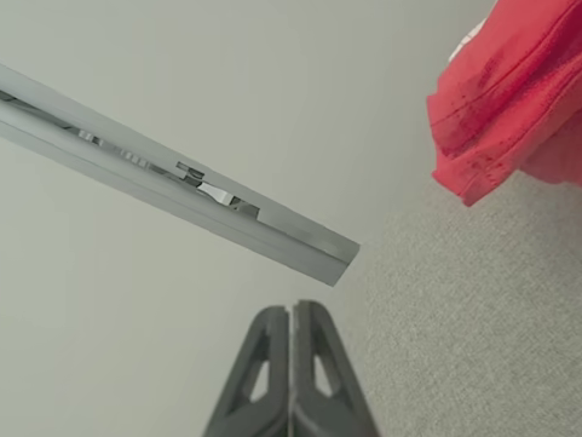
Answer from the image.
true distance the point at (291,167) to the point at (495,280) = 48 cm
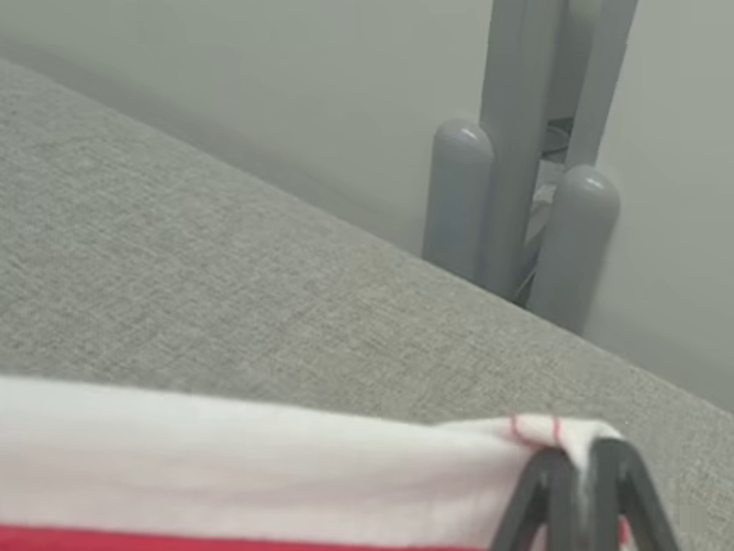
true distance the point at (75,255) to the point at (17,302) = 2 cm
